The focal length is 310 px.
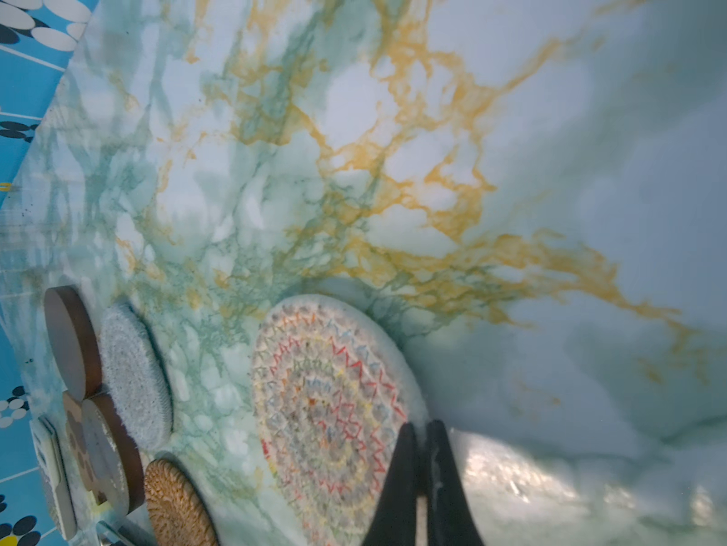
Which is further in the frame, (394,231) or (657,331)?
(394,231)

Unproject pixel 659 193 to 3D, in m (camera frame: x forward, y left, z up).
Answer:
(0.055, -0.064, 0.016)

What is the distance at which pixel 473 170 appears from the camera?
0.08 metres

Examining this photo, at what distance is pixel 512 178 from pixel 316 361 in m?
0.09

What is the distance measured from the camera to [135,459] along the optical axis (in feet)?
1.02

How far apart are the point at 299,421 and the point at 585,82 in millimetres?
147

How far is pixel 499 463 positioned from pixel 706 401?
55mm

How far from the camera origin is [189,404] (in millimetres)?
227

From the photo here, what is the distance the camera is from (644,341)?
61 millimetres

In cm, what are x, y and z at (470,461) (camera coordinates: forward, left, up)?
(9.5, -3.5, -5.7)

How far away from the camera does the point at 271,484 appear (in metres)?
0.18

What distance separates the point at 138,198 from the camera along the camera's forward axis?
223mm

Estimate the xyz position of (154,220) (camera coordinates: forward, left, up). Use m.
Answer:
(0.214, 0.126, 0.031)

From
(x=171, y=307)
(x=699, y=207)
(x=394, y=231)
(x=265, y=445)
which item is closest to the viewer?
(x=699, y=207)

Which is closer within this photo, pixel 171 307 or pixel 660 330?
pixel 660 330

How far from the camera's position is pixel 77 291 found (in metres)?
0.34

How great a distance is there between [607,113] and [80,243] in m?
0.39

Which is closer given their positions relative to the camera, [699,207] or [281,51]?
[699,207]

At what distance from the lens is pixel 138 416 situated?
0.898ft

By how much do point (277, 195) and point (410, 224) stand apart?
2.59 inches

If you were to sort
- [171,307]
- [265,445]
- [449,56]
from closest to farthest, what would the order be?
[449,56] → [265,445] → [171,307]

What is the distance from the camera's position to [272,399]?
0.15m

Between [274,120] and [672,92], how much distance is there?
12.6 centimetres
